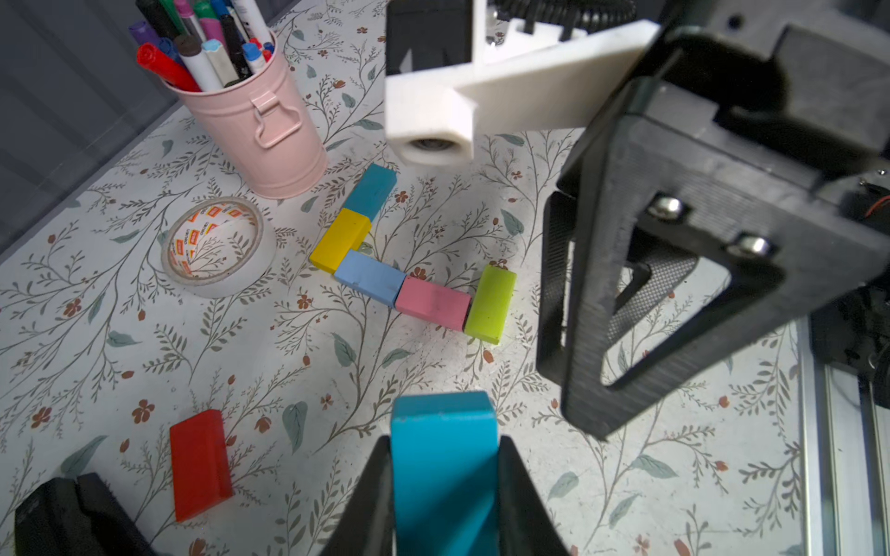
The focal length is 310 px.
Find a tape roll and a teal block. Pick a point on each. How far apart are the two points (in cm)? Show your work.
Tape roll: at (220, 238), depth ≈ 31.8 cm
Teal block: at (366, 201), depth ≈ 31.5 cm
Difference in the image plane ≈ 15.3 cm
Depth difference = 31.8 - 31.5 = 0.3 cm
Straight-line distance = √(difference in the image plane² + depth difference²) = √(15.3² + 0.3²) = 15.3 cm
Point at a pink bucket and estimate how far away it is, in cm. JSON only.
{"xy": [255, 118], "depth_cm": 26.0}
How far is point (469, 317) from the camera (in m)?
0.26
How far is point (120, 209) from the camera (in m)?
0.34
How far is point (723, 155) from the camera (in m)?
0.07
